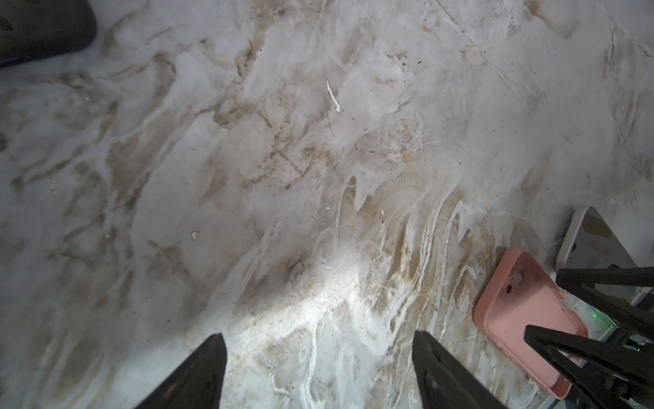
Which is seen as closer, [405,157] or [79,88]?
[79,88]

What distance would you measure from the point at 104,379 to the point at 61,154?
100 mm

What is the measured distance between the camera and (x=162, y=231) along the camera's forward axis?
115 millimetres

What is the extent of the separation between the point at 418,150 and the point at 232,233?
13.8 centimetres

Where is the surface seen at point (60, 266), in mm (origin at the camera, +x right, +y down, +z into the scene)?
(-120, 26, 100)

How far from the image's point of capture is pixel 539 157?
0.731ft

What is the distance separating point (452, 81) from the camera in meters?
0.185

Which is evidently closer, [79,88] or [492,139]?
[79,88]

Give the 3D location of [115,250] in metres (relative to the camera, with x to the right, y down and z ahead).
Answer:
(-0.101, 0.021, 0.108)

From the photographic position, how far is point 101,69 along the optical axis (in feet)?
0.352

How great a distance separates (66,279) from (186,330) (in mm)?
56

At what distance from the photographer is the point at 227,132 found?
127mm

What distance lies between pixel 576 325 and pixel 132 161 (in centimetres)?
39.2

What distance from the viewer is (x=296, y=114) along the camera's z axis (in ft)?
0.461

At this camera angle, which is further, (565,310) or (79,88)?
(565,310)

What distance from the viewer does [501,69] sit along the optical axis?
8.05 inches

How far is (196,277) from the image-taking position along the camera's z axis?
0.394 ft

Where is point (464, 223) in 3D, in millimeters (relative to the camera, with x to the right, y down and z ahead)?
(109, 14, 189)

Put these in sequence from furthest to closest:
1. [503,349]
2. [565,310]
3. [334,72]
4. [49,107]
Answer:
[565,310] → [503,349] → [334,72] → [49,107]

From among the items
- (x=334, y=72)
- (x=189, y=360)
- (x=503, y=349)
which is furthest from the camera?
(x=503, y=349)

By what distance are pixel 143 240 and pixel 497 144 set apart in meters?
0.259

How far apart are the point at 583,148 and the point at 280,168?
0.310 meters

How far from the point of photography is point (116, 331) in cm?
10.7
